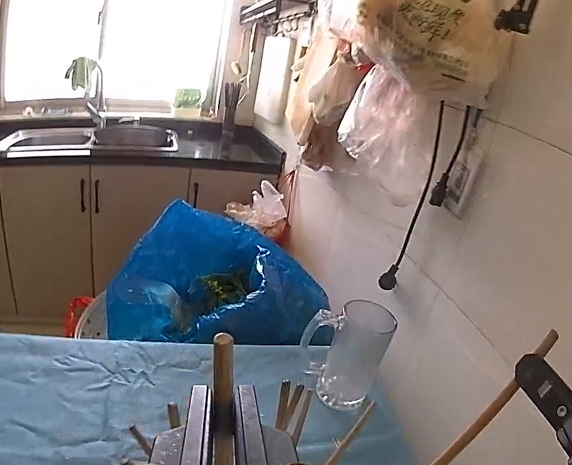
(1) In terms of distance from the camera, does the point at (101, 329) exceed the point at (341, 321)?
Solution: yes
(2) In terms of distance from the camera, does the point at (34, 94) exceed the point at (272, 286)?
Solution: yes
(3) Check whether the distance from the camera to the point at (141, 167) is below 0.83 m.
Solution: no
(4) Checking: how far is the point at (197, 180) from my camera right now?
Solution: Maybe 1.44 m.
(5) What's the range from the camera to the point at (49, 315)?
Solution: Approximately 1.46 m.
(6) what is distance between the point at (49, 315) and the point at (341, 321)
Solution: Straight line: 1.46 m.
